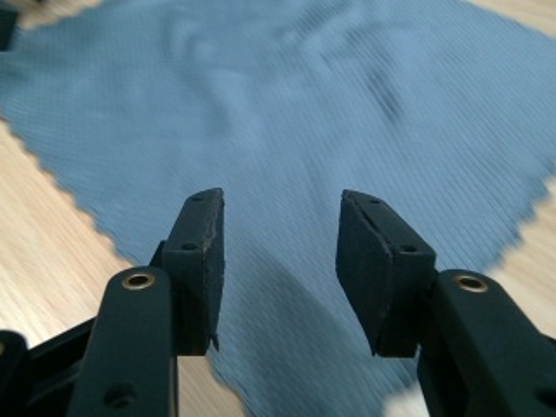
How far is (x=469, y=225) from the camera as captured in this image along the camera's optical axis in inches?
5.62

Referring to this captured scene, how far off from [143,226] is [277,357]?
0.065 m

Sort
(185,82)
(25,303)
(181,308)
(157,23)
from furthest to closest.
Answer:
1. (157,23)
2. (185,82)
3. (25,303)
4. (181,308)

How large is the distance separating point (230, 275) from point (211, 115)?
0.078 meters

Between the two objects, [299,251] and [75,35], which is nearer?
[299,251]

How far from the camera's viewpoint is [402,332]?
7.6 centimetres

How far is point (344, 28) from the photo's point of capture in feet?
0.694

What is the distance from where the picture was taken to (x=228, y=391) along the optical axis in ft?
0.348

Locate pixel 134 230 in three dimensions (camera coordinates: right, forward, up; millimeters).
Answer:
(-52, 133, -8)

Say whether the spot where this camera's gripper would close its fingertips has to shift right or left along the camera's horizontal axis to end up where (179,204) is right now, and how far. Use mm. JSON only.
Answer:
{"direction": "left", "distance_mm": 38}

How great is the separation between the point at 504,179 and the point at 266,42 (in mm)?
131

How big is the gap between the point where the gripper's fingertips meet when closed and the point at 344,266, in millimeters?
24

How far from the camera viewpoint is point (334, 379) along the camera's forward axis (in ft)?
0.360

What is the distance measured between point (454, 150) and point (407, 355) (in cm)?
11.2

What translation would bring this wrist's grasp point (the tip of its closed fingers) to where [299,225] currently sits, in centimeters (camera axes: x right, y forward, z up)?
(0.7, 2.6, 0.0)

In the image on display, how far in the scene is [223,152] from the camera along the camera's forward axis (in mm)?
156

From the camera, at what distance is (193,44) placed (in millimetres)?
198

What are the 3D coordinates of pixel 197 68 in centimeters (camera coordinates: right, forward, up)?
(-4.1, 18.6, 7.0)

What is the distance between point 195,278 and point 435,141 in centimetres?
13.2

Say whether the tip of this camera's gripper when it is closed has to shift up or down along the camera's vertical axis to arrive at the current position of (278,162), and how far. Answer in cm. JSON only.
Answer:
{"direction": "up", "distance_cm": 2.5}

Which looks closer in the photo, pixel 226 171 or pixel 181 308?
pixel 181 308

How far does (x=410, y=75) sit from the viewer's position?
19.0 centimetres

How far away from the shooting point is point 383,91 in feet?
0.597

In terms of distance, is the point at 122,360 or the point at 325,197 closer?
the point at 122,360

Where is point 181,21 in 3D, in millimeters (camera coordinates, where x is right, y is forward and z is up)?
(-55, 209, 106)

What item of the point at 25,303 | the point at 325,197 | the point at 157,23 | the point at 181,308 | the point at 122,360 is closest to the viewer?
the point at 122,360
